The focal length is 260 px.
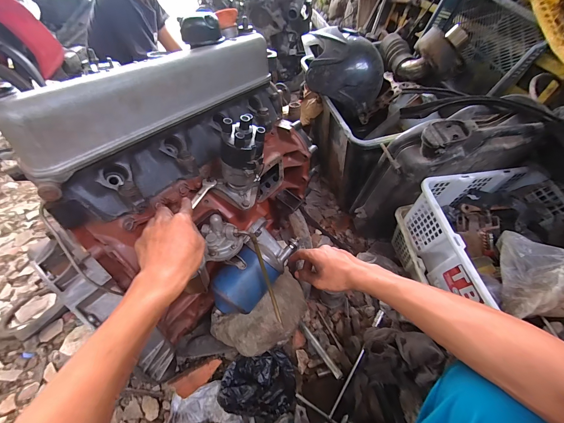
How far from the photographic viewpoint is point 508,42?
2.472 feet

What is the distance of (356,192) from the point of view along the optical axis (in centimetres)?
86.8

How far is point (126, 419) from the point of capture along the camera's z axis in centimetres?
65.7

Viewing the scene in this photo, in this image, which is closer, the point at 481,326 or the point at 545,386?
the point at 545,386

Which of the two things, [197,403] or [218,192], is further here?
[197,403]

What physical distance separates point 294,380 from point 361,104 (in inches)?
33.69

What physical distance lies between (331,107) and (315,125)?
23.7 cm

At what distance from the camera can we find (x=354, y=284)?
0.399 metres

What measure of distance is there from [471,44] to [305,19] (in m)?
1.279

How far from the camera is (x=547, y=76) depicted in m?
0.682

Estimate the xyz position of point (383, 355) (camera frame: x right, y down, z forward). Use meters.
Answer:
(0.236, 0.334, 0.611)

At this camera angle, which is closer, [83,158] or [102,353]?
[102,353]

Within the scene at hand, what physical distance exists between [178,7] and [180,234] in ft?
4.913

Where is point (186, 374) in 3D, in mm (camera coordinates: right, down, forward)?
(-243, 414, 668)

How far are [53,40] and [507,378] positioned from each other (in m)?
2.467

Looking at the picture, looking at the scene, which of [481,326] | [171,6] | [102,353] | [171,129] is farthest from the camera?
[171,6]

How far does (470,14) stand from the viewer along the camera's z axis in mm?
857

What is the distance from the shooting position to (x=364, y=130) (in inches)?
41.89

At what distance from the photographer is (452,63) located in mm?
794

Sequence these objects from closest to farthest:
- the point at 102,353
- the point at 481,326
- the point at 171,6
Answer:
the point at 102,353 → the point at 481,326 → the point at 171,6

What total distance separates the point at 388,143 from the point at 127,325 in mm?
638

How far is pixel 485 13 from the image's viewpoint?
2.689 ft

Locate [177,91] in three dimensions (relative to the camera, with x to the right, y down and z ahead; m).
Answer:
(-0.168, -0.194, 0.422)
